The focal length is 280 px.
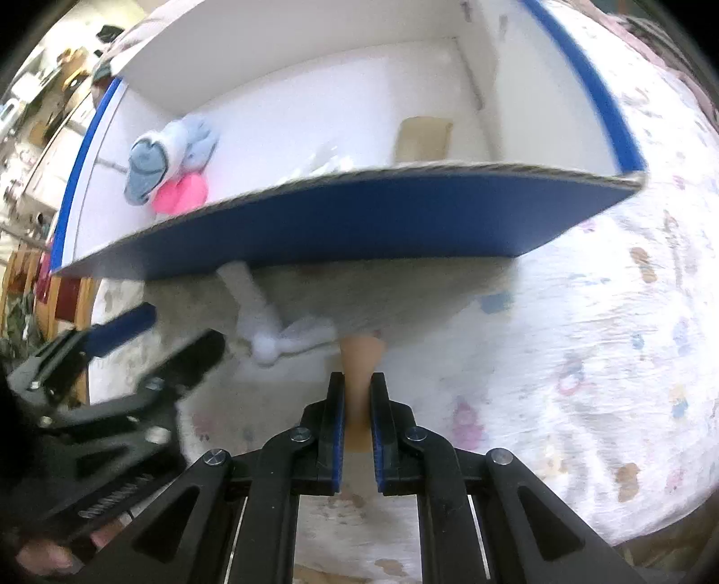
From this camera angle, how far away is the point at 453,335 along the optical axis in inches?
5.67

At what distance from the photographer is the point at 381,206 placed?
6.6cm

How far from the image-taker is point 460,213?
0.070 m

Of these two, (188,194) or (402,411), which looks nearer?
(402,411)

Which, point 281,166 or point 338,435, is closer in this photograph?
point 338,435

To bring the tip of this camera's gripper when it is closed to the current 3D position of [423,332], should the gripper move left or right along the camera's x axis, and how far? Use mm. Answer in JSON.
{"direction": "right", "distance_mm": 35}

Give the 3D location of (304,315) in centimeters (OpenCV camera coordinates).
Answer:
(-3.3, 0.2, 16.9)

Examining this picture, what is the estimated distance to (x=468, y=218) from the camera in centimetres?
7.5

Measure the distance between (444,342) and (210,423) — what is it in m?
0.171

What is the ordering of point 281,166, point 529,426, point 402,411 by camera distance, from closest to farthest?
point 402,411
point 529,426
point 281,166

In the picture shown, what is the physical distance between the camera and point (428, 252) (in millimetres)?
138

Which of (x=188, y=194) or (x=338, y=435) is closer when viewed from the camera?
(x=338, y=435)

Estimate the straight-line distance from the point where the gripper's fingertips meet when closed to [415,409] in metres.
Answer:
0.036

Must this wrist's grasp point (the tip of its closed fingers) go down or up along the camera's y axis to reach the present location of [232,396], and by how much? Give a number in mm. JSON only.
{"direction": "down", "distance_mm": 22}

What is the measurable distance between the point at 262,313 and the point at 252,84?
25.1 centimetres

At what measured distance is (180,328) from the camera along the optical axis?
198 millimetres

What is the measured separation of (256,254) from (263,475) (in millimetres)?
105

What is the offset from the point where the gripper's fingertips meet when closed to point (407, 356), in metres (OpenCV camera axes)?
(0.026, -0.012, 0.019)

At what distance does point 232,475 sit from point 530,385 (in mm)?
145

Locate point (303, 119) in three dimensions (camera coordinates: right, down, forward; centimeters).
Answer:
(-4.5, -15.8, 18.3)

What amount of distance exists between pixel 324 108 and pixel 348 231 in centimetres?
16.3

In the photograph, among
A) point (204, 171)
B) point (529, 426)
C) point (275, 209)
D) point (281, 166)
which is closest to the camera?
point (275, 209)

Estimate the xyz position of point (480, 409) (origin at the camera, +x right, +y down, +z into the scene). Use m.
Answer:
(0.066, 0.052, 0.131)

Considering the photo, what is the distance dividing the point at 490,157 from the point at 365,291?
0.405 feet

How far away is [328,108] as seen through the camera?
0.582 ft

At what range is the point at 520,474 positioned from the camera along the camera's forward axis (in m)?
0.055

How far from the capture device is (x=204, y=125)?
0.611 feet
